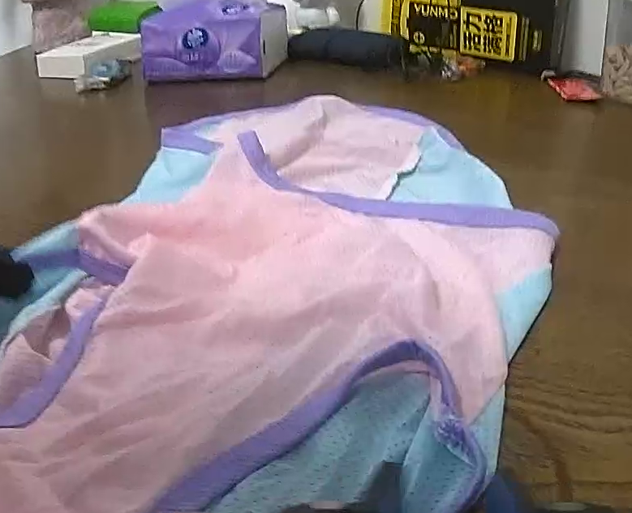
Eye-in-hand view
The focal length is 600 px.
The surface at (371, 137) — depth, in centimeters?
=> 41.0 cm
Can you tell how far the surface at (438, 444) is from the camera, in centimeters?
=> 18.0 cm
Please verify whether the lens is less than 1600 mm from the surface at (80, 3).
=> yes
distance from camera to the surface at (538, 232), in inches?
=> 11.2 in
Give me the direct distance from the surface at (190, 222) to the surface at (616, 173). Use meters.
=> 0.277 m
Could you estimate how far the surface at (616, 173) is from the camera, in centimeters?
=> 37.4 cm
